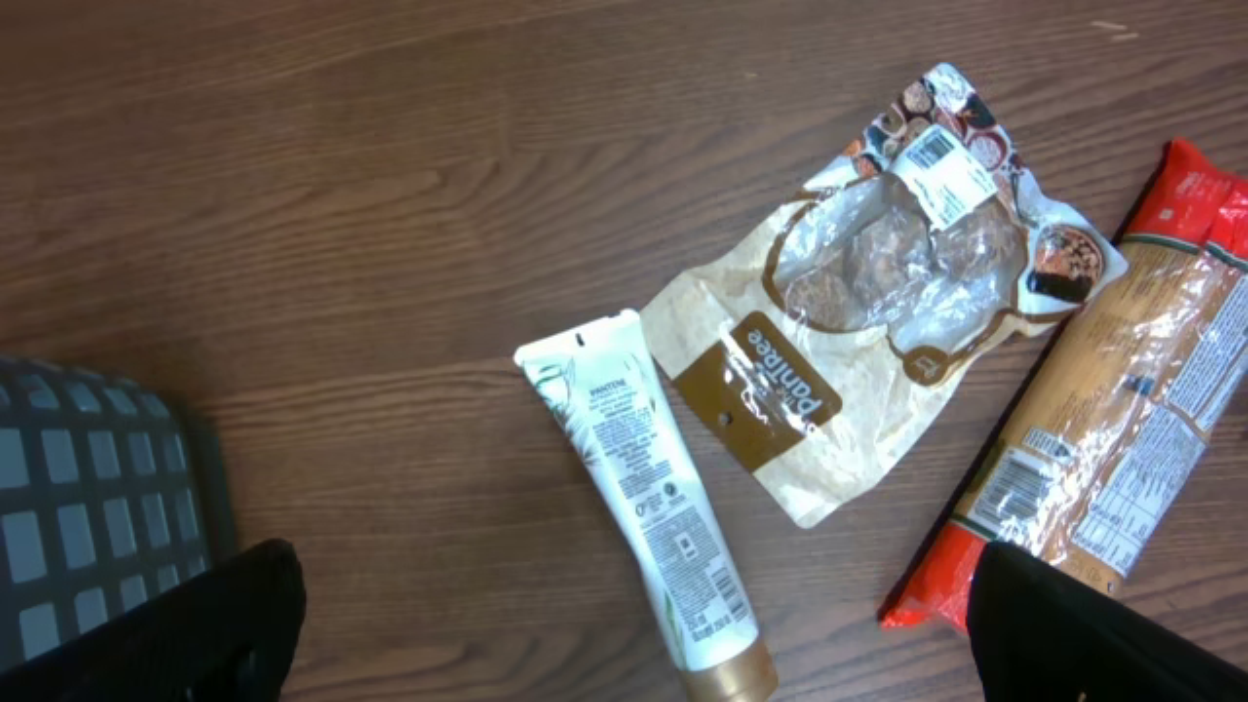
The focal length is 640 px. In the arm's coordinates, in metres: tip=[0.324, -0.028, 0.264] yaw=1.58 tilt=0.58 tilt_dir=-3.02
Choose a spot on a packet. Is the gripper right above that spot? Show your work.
Packet: at (816, 334)
Where the gripper would land: (657, 473)
Gap right in the picture ≈ 0.084 m
Gap up in the picture ≈ 0.074 m
Picture right, in the arm's axes = (cos(yaw), sin(yaw)) = (cos(1.58), sin(1.58)) = (-0.009, 1.000)
Picture up, in the arm's axes = (-sin(yaw), cos(yaw)) = (-1.000, -0.009)
Move = gap right * picture right + gap up * picture up = 0.084 * (-0.009, 1.000) + 0.074 * (-1.000, -0.009) = (-0.075, 0.083) m
New position = tip + move = (0.324, -0.028) + (-0.075, 0.083) = (0.249, 0.055) m
Length of the move = sqrt((-0.075)^2 + 0.083^2) = 0.112 m
Lined up (within 0.02 m)? 0.112 >= 0.02, so no
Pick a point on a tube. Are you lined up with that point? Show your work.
Tube: at (587, 367)
Where the gripper would land: (657, 473)
Gap right in the picture ≈ -0.037 m
Gap up in the picture ≈ 0.056 m
Picture right, in the arm's axes = (cos(yaw), sin(yaw)) = (cos(1.58), sin(1.58)) = (-0.009, 1.000)
Picture up, in the arm's axes = (-sin(yaw), cos(yaw)) = (-1.000, -0.009)
Move = gap right * picture right + gap up * picture up = -0.037 * (-0.009, 1.000) + 0.056 * (-1.000, -0.009) = (-0.056, -0.038) m
New position = tip + move = (0.324, -0.028) + (-0.056, -0.038) = (0.268, -0.066) m
Length of the move = sqrt((-0.056)^2 + (-0.038)^2) = 0.068 m
Lined up (within 0.02 m)? 0.068 >= 0.02, so no
